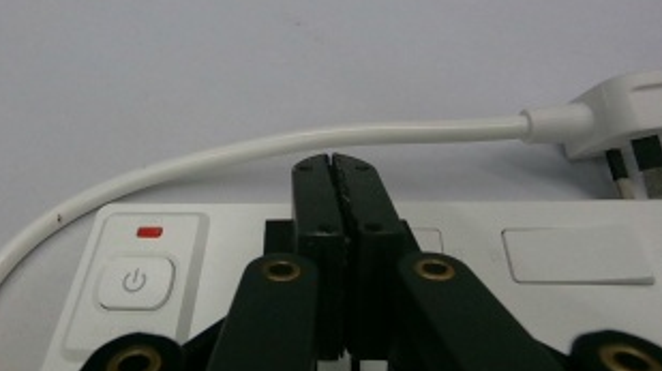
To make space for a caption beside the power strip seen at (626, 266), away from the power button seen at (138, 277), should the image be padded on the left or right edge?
right
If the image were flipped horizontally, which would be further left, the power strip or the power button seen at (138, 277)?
the power strip
